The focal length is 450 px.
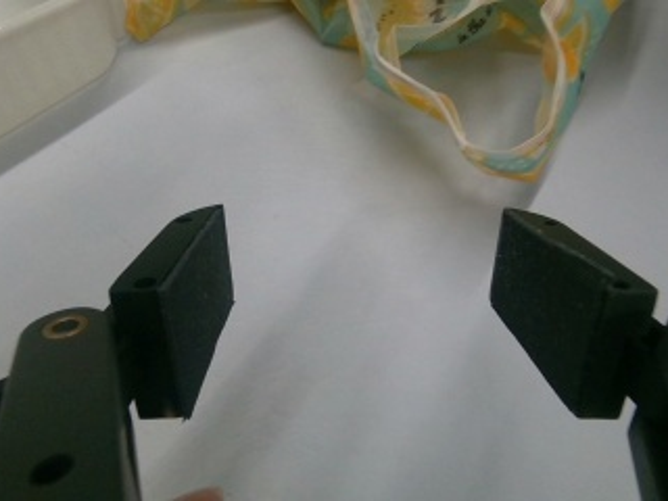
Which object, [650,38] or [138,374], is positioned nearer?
[138,374]

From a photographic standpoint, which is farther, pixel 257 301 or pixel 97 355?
pixel 257 301

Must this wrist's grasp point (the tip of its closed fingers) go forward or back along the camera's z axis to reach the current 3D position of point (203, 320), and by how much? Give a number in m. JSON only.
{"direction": "back", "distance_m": 0.020}

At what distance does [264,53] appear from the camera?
0.704ft

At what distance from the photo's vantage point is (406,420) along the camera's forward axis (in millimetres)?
141

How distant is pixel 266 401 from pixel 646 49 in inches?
11.83

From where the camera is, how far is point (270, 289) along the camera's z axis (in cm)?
15.6

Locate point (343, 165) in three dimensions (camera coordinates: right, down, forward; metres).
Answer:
(0.004, -0.035, 0.189)

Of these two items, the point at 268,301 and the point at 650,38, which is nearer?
the point at 268,301

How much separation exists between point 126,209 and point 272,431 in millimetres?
93

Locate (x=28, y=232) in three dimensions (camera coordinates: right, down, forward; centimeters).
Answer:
(-10.4, -0.6, 15.3)

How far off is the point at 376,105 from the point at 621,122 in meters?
0.131

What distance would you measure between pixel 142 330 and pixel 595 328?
0.246 feet

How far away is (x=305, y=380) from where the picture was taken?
5.61 inches

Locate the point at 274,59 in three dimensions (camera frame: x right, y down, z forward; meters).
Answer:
(-0.028, -0.090, 0.214)

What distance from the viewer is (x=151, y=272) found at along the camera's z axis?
0.245 feet

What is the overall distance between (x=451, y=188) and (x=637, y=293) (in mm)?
123

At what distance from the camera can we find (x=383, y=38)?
0.187m

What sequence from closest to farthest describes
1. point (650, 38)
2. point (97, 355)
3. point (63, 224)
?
point (97, 355), point (63, 224), point (650, 38)

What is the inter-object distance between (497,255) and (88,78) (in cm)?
17.4

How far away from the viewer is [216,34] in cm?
21.5

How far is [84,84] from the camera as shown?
0.184 metres

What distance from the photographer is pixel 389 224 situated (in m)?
0.178

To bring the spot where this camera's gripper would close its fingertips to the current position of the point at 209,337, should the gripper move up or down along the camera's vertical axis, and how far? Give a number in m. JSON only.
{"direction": "down", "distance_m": 0.022}

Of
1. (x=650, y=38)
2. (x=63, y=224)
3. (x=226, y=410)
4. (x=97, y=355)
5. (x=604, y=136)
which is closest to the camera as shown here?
(x=97, y=355)

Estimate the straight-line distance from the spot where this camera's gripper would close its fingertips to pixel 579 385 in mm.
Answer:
56

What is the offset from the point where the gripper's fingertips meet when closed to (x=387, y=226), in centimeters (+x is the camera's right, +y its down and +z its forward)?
(1.6, -0.5, 7.0)
